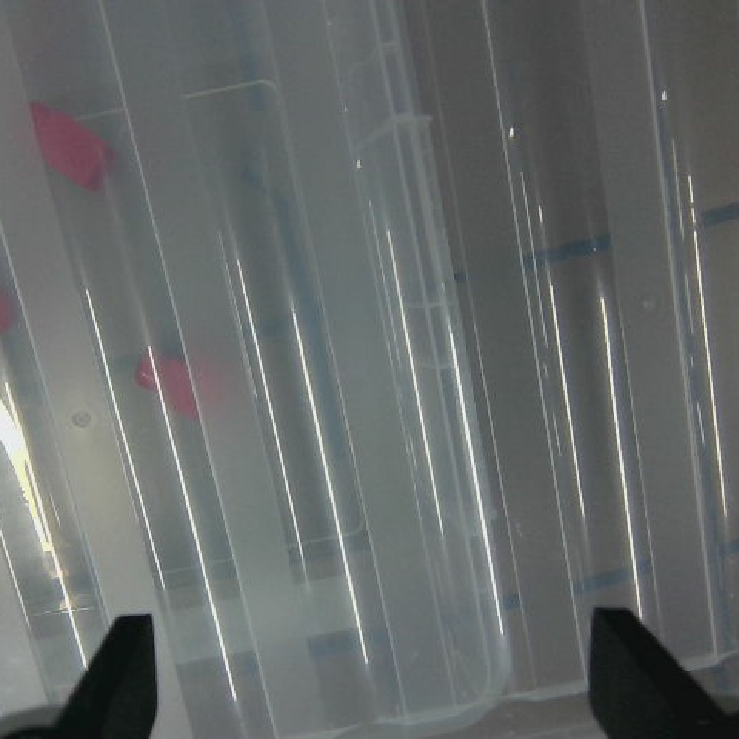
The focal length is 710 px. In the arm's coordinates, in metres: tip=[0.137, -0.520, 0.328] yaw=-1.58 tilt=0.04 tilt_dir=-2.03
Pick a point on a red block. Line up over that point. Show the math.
Red block: pixel (57, 137)
Spot straight below the gripper: (317, 402)
Offset right in the image ≈ -0.161 m
Offset up in the image ≈ 0.174 m
Image right, in the arm's axes = (cos(yaw), sin(yaw)) = (cos(-1.58), sin(-1.58)) = (-0.009, -1.000)
Image up, in the arm's axes = (-sin(yaw), cos(yaw)) = (1.000, -0.009)
Move = offset right · image right + offset up · image up = -0.161 · (-0.009, -1.000) + 0.174 · (1.000, -0.009) = (0.175, 0.159) m
Target = tip + move = (0.137, -0.520) + (0.175, 0.159) = (0.312, -0.361) m
Length of the move = √(0.175² + 0.159²) = 0.236 m
Already lined up (within 0.02 m)? 0.236 ≥ 0.02, so no
